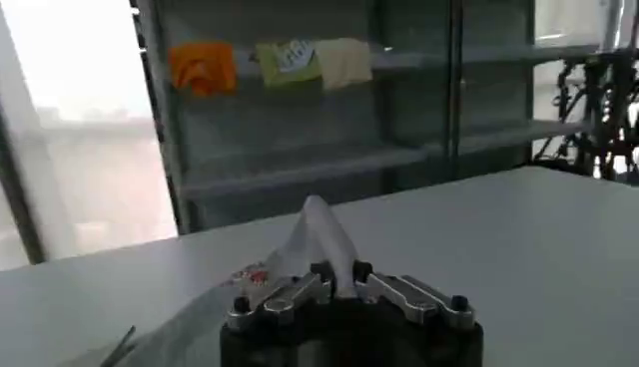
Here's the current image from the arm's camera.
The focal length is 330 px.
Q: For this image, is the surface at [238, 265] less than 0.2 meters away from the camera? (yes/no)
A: no
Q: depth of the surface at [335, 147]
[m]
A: 1.46
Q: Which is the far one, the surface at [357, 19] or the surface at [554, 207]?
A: surface at [357, 19]
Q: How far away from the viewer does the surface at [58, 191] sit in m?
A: 1.45
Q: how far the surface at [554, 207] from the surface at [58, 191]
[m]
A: 1.80
